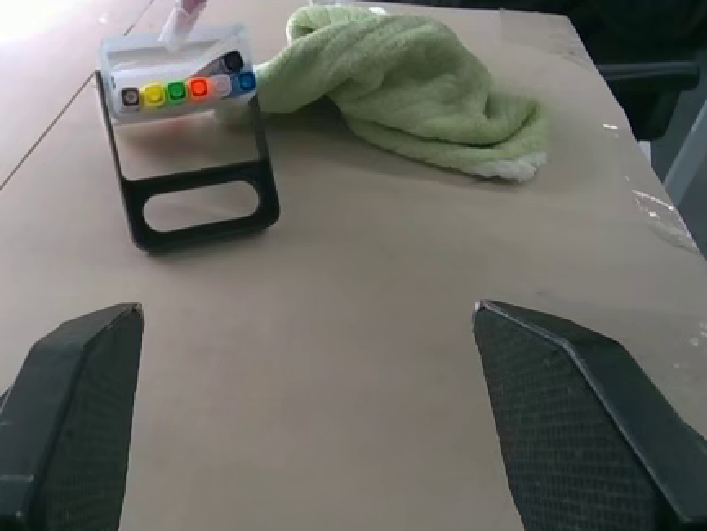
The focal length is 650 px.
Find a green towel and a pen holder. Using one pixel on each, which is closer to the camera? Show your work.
Green towel: pixel (410, 89), depth ~ 37.6 cm
Pen holder: pixel (149, 80), depth ~ 29.0 cm
Depths: 29.0 < 37.6
Answer: pen holder
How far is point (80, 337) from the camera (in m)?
0.08
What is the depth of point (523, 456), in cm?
8.7
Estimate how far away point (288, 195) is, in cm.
35.8
